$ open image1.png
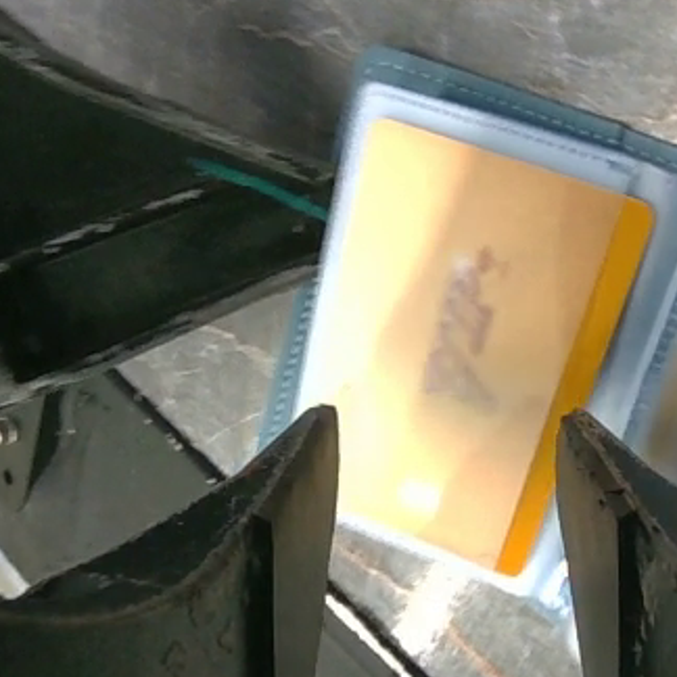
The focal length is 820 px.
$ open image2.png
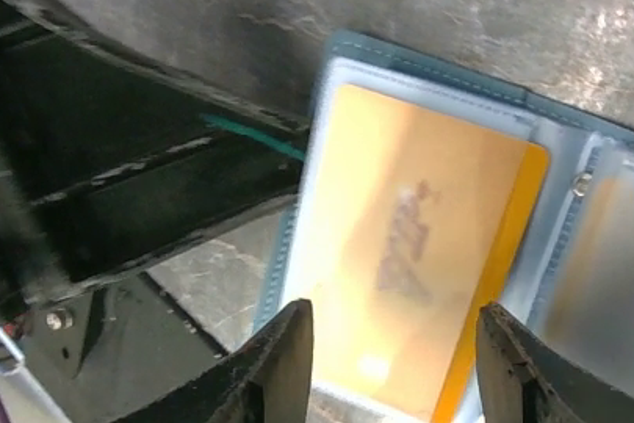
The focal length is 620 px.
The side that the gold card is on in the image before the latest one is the right.
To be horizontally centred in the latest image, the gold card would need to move left.
